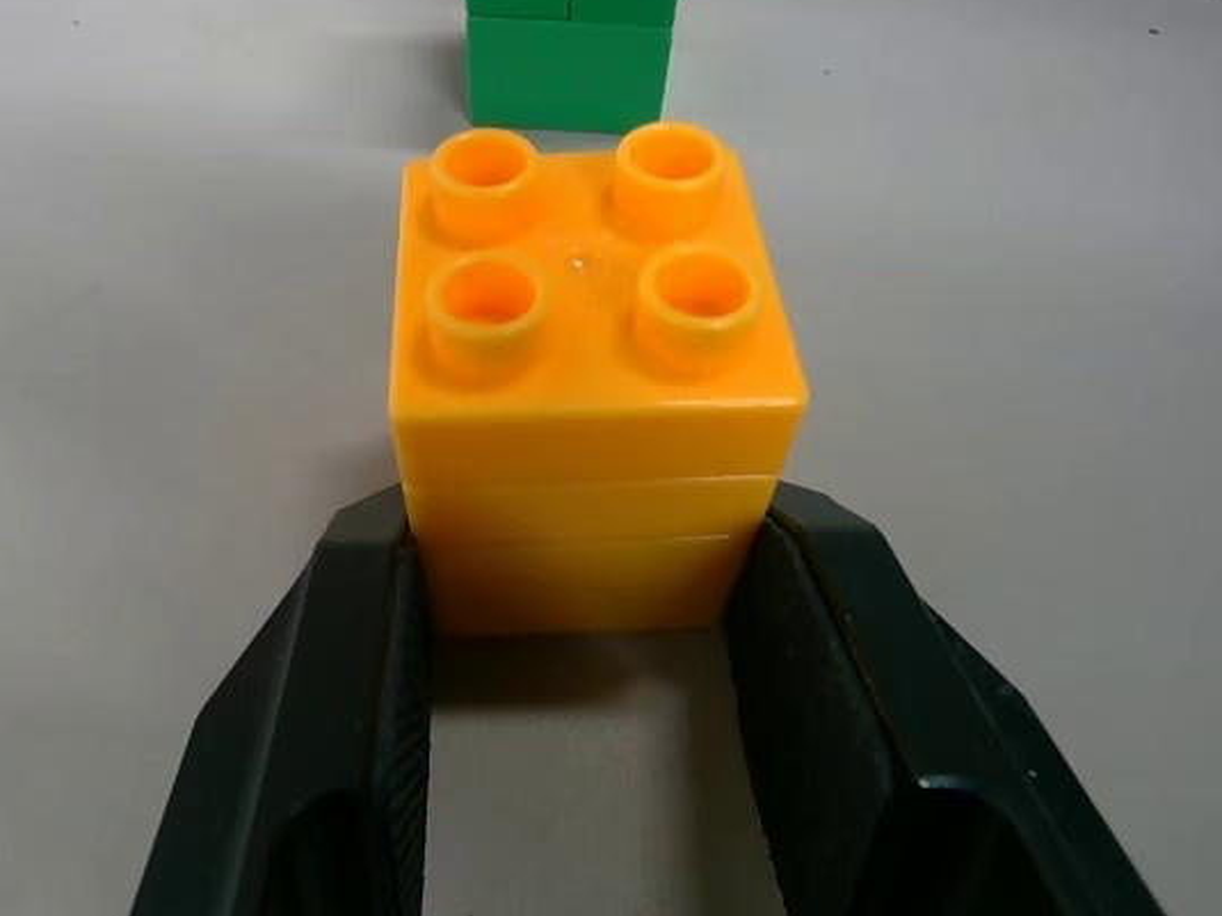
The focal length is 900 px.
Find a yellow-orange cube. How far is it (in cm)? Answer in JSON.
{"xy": [595, 368], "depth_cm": 7.4}
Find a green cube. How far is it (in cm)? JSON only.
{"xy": [576, 14], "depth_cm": 14.1}
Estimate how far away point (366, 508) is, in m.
0.091
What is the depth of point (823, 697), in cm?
6.9
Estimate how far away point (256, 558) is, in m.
0.107
